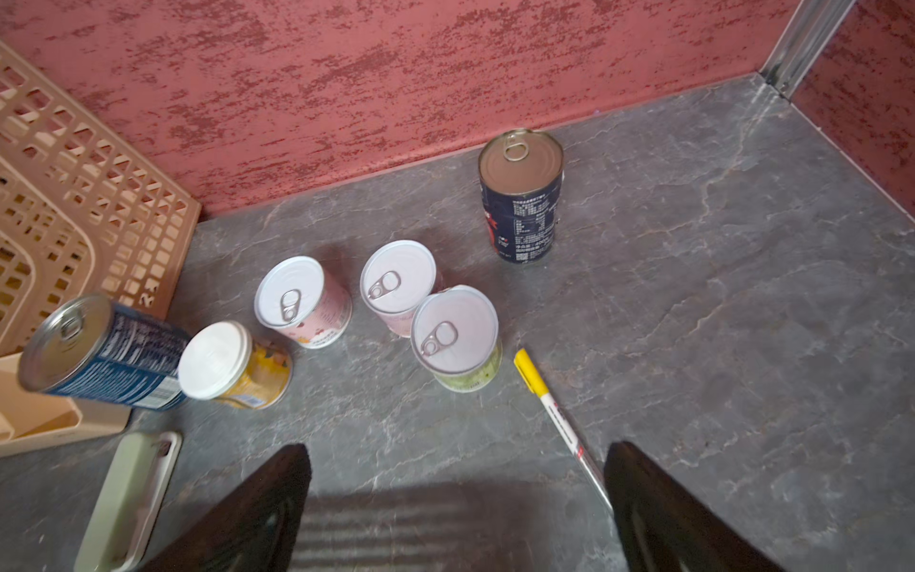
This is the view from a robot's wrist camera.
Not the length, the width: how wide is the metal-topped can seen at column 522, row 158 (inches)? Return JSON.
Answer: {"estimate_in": 2.6}
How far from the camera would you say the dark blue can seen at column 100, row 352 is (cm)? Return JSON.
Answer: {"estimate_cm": 27.5}
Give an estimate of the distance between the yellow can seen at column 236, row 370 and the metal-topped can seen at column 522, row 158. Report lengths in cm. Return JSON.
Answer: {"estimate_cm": 30.6}
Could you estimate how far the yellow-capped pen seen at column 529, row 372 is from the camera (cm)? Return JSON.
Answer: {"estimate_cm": 29.1}
